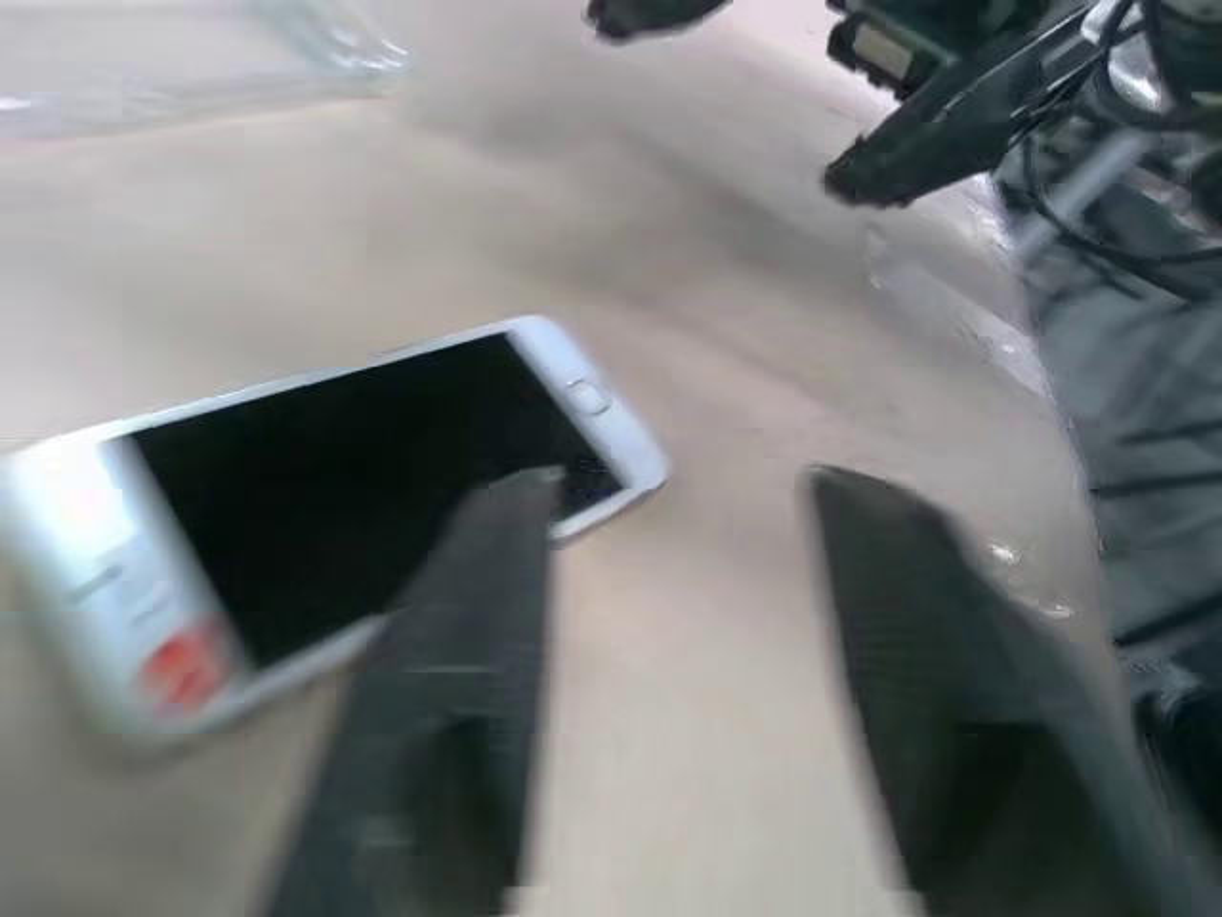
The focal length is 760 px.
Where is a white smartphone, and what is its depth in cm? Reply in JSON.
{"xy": [214, 549], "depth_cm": 12.4}
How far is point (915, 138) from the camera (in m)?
0.150
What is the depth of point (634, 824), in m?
0.125
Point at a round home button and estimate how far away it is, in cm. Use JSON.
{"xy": [587, 396], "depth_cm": 18.1}
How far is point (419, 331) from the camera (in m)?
0.171
